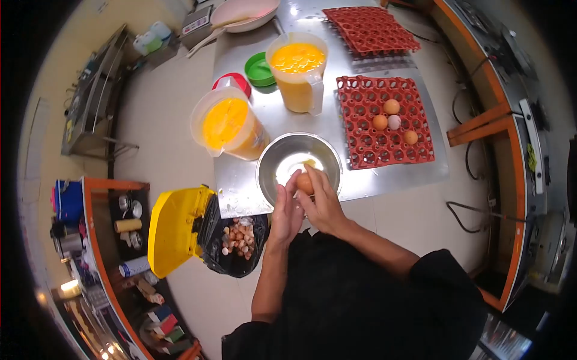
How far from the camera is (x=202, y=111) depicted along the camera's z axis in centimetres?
34.5

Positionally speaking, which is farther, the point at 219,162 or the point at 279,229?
the point at 219,162

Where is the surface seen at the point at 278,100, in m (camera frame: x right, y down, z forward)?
(-0.078, -0.264, 0.568)

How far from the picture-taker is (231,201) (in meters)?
0.536

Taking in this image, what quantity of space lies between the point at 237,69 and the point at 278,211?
57.0cm

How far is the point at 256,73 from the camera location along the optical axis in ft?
1.761

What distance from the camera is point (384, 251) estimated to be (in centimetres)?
33.7

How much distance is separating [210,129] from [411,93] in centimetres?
60.3

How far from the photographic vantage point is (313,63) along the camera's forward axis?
1.172 ft

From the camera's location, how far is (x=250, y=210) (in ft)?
1.745

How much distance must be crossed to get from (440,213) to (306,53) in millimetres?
1519

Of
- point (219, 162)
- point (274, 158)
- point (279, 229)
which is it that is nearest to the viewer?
point (279, 229)

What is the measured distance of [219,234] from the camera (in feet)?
2.986

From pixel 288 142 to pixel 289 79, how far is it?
0.180 m

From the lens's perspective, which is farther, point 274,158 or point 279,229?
point 274,158

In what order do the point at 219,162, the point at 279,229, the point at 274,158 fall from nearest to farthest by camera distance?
the point at 279,229 < the point at 274,158 < the point at 219,162

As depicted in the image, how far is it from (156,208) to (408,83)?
3.132 ft

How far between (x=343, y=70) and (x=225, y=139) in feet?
1.615

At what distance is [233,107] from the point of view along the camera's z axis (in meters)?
0.367

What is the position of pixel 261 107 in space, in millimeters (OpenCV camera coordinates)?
(-127, -229, 545)

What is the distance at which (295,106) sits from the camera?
19.71 inches

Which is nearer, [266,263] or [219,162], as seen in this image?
[266,263]

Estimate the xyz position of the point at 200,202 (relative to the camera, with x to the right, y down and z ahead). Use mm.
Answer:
(-513, 112, 828)
